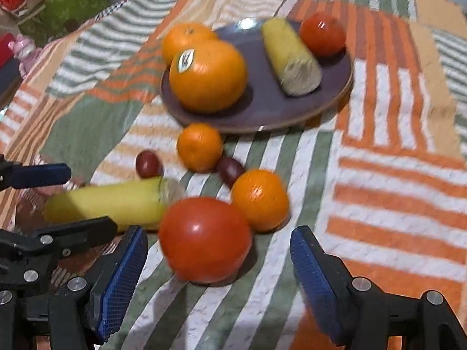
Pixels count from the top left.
Q: If the camera fired its flash, would the big tomato located at column 204, row 235 catch less of that light than the dark date-like fruit located at column 149, row 166? Return JSON.
A: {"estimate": "no"}
Q: Treating the image as a 2D array with row 0 at the bottom, is the dark date-like fruit located at column 149, row 166 in a lower-numbered row than the big tomato located at column 204, row 235? Return JSON.
A: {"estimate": "no"}
Q: Would a stick that only spans the distance from the camera to the dark date-like fruit located at column 149, row 166 be long enough to touch the big tomato located at column 204, row 235 from the camera? Return JSON.
A: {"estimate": "yes"}
Q: Sliding the camera sideways to get the green storage box located at column 81, row 0 out of the shot quickest, which way should it move, left or right? Return JSON.
A: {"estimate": "right"}
